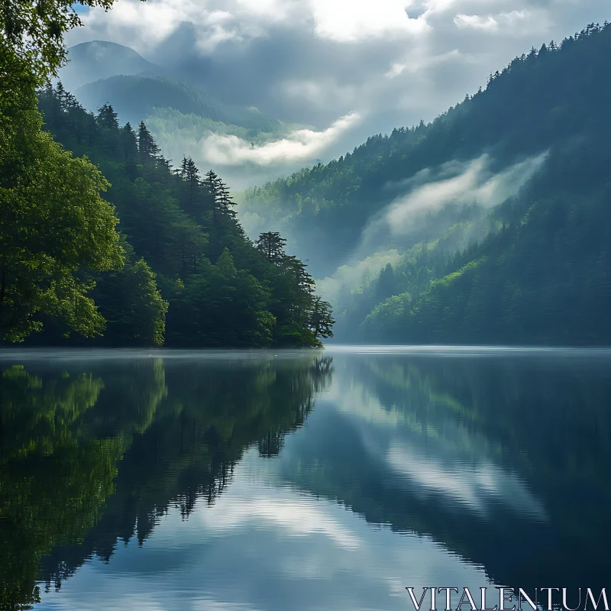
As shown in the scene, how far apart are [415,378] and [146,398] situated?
2157 centimetres

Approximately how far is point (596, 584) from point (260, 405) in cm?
2003

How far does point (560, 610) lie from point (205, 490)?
21.0 feet

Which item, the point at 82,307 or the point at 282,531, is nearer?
the point at 282,531

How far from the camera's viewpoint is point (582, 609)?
7.63 metres

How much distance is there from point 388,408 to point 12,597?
20705 millimetres

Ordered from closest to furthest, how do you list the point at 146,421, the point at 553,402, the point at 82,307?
1. the point at 146,421
2. the point at 553,402
3. the point at 82,307

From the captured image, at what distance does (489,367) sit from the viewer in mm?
63469

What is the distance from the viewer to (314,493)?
42.0 feet

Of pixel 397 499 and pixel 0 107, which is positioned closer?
pixel 397 499

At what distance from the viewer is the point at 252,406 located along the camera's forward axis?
2725 centimetres

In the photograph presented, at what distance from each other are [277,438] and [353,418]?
5.70 m

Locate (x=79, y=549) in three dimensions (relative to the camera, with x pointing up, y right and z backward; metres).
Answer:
(-2.80, -2.59, -9.26)

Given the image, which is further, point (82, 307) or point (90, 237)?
point (82, 307)

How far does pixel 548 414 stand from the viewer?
25562 millimetres

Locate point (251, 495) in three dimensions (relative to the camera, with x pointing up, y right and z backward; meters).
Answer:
(-2.94, -0.83, -12.53)

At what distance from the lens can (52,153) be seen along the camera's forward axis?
144 feet

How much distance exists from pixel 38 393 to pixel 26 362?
3894 centimetres

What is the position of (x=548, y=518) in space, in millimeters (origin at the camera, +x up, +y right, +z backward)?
(-2926, 3346, -11117)

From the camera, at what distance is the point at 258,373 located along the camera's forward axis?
51000 mm

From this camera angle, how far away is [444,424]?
22.7 metres

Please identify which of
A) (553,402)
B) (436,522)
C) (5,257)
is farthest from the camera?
(5,257)

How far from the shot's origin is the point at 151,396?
101 ft
